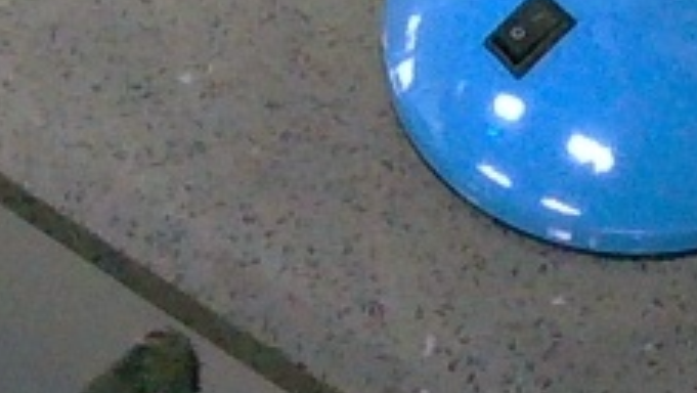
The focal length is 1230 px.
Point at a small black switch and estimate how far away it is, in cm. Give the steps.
Location: (532, 32)
Endpoints: (502, 59), (556, 4)
Size in pixels = √((556 - 502)² + (59 - 4)²) = 77 px
True size ≈ 2.0 cm
Distance from the camera = focal length · true size / size in pixels = 1230 · 2.0 / 77 = 31.9 cm
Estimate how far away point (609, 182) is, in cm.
30.4
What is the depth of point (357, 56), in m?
0.352
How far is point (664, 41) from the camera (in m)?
0.317
